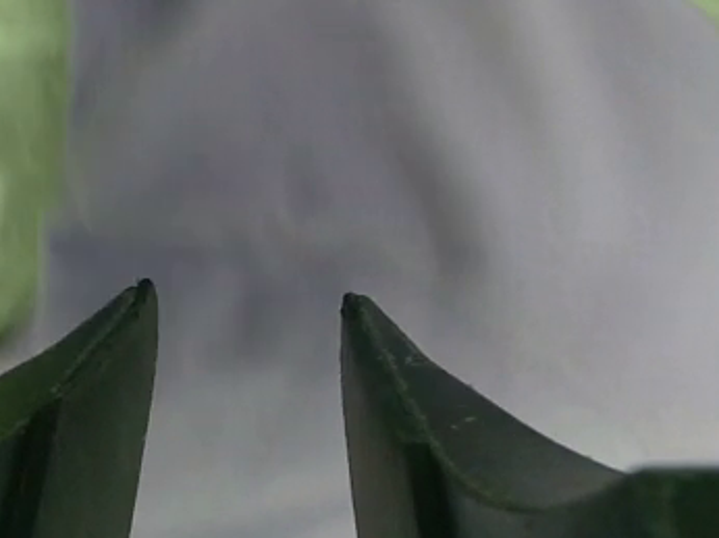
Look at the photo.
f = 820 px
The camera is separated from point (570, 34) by 17.0 cm.
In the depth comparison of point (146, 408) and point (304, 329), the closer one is point (146, 408).
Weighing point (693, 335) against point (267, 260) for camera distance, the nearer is point (267, 260).
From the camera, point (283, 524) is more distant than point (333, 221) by 5.5 cm.
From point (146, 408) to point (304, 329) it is 5.9 cm.
